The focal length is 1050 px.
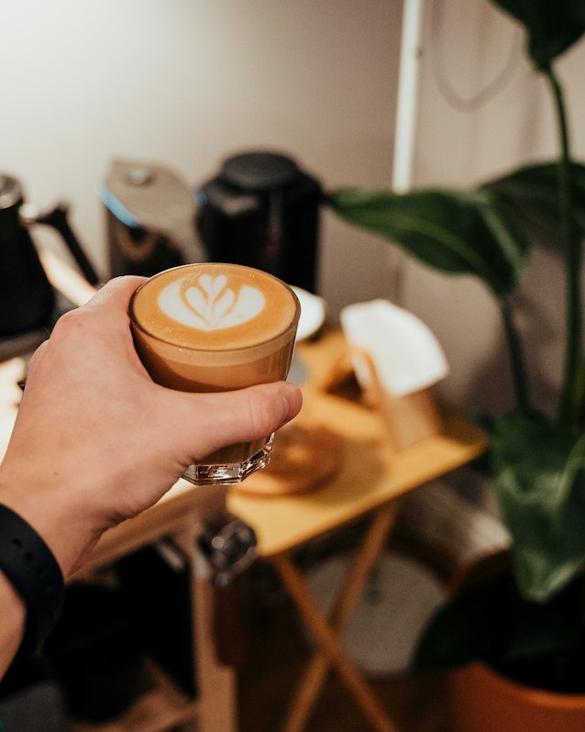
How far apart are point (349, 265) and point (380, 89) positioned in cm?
40

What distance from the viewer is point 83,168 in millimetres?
1873

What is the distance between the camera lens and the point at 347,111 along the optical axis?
7.09ft

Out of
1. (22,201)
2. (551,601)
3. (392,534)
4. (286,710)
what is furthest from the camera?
(392,534)

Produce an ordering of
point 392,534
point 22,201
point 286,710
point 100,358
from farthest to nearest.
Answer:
point 392,534, point 286,710, point 22,201, point 100,358

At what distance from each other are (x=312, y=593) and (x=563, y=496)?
39.9 inches

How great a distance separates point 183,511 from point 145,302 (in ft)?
2.24

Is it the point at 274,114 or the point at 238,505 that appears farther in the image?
the point at 274,114

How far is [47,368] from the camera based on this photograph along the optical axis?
0.68 metres

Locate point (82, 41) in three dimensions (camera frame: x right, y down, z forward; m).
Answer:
(-0.36, -0.55, 1.76)

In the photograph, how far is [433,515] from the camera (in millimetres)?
2518

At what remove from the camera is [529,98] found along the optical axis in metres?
1.95

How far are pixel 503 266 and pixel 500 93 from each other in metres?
0.51

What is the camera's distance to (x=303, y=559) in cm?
249

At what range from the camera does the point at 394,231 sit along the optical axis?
1591 millimetres

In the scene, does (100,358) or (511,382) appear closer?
(100,358)

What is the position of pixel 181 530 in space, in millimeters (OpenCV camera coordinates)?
(-147, 217, 1383)

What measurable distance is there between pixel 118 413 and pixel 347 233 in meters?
1.68

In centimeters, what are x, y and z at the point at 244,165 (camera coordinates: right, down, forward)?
(-8, -34, 176)

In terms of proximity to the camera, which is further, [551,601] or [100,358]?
[551,601]

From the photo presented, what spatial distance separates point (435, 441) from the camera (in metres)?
1.77

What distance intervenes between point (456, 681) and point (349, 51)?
1.22 metres

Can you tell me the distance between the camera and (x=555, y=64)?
1848 millimetres
